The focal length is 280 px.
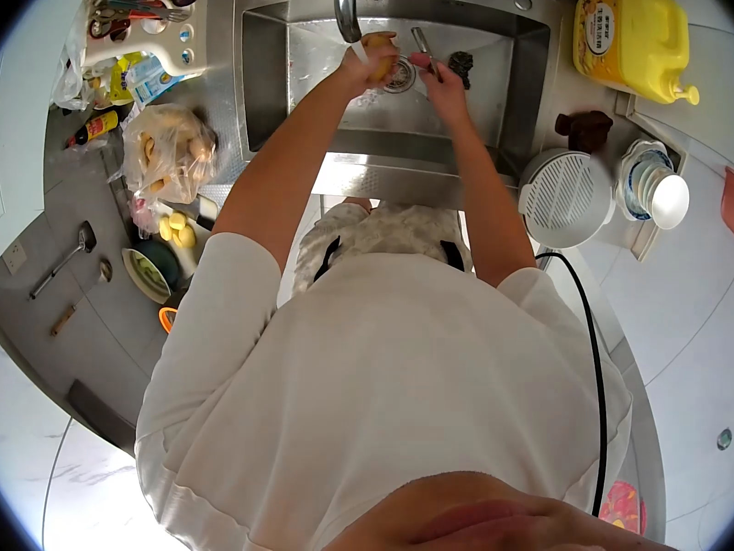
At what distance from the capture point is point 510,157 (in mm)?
562

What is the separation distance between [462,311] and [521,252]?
191 mm

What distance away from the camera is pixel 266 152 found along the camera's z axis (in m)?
0.304

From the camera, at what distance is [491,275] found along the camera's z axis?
0.415 meters

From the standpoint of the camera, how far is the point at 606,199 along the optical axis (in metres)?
0.450

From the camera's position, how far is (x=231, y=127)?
552mm

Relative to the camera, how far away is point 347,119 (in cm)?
69.9

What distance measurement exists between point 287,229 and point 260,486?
0.881 feet

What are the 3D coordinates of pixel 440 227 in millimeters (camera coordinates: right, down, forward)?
(150, -99, 562)

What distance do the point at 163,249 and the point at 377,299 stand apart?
3.029ft

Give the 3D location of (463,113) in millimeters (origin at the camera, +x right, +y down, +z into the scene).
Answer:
(155, -262, 386)

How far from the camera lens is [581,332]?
8.85 inches

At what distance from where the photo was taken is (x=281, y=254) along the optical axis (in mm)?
315

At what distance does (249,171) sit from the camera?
298mm

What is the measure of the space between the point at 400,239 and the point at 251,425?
0.409 m

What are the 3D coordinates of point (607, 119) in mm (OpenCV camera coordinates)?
(497, -323, 355)

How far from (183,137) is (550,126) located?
0.808 m

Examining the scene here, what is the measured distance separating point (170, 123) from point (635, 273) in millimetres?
1571
